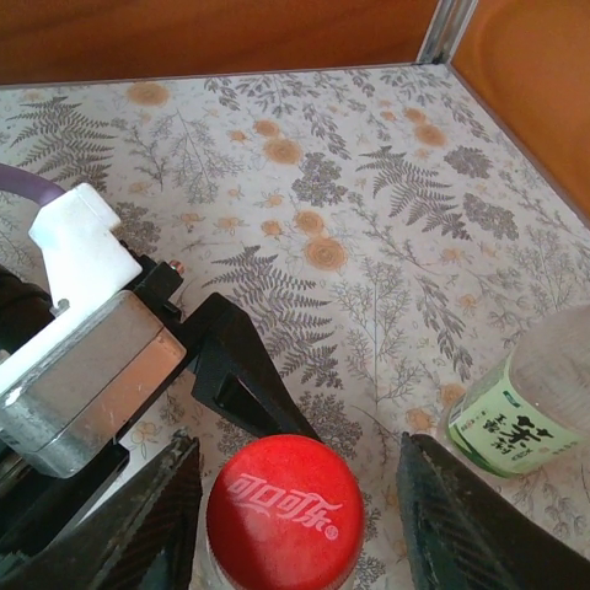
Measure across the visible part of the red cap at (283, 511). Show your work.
Real size ≈ 2.8 cm
Edges: (207, 511), (363, 511)
Apparent size = 363 − 207 = 156 px
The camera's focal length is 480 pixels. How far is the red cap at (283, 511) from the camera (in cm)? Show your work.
Depth = focal length × real size ÷ apparent size = 480 × 2.8 ÷ 156 = 8.6 cm
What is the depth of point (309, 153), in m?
0.54
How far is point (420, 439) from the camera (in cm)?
8.5
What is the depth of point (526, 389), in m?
0.26
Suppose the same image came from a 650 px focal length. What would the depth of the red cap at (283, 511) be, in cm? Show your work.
Depth = focal length × real size ÷ apparent size = 650 × 2.8 ÷ 156 = 11.7 cm
